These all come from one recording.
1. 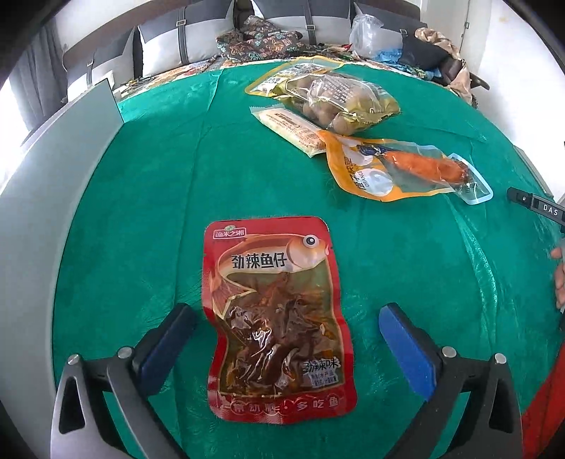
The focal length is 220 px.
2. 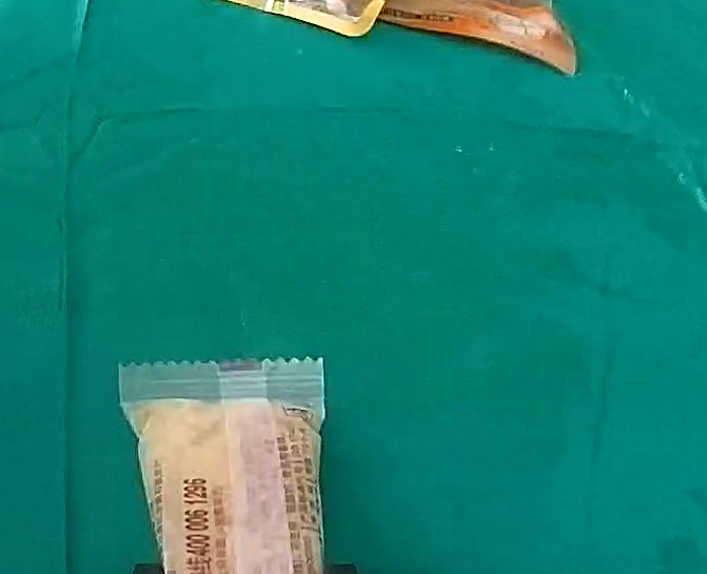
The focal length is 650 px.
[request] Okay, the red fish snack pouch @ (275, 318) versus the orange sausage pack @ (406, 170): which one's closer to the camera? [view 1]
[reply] red fish snack pouch
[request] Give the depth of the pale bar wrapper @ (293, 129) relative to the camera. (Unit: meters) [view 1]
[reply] 0.181
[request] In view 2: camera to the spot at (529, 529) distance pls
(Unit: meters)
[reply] 0.139
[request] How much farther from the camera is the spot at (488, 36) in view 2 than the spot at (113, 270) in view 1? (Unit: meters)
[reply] 0.163
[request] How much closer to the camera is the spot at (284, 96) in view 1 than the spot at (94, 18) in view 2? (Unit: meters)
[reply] 0.059
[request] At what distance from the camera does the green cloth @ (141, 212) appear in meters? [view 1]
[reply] 0.150
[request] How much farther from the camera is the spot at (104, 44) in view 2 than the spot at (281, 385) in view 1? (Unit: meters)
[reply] 0.158
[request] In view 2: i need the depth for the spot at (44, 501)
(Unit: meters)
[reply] 0.122
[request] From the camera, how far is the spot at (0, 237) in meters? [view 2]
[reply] 0.169
